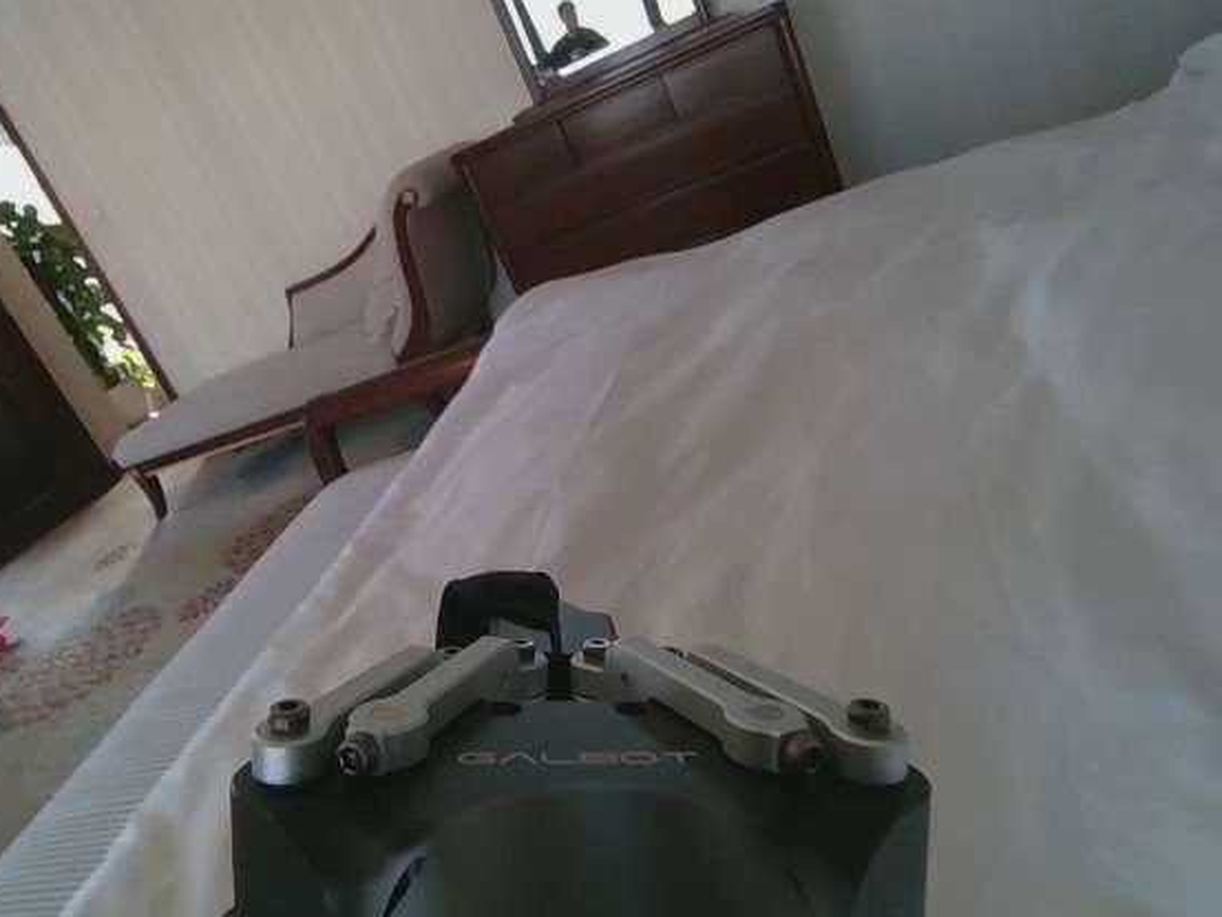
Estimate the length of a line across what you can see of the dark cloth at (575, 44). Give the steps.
Physical size ≈ 21.0 cm
Opposite edges: (545, 60), (598, 33)
Apparent size = sqrt((598 - 545)^2 + (60 - 33)^2) = 59 px
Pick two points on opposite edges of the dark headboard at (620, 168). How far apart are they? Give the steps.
Physical size ≈ 111.5 cm
Opposite edges: (487, 222), (811, 91)
Apparent size = sqrt((811 - 487)^2 + (222 - 91)^2) = 349 px
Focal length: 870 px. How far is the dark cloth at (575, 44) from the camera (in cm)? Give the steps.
Depth = focal length * physical size / apparent size = 870 * 21.0 / 59 = 309.7 cm
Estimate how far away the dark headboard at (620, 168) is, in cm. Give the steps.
Depth = focal length * physical size / apparent size = 870 * 111.5 / 349 = 278.0 cm
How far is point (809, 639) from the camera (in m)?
0.484
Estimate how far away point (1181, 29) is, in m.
2.630
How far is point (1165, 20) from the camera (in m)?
2.634
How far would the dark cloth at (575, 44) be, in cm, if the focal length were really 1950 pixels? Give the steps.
Depth = focal length * physical size / apparent size = 1950 * 21.0 / 59 = 694.1 cm
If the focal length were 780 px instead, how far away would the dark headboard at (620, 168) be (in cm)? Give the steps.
Depth = focal length * physical size / apparent size = 780 * 111.5 / 349 = 249.2 cm
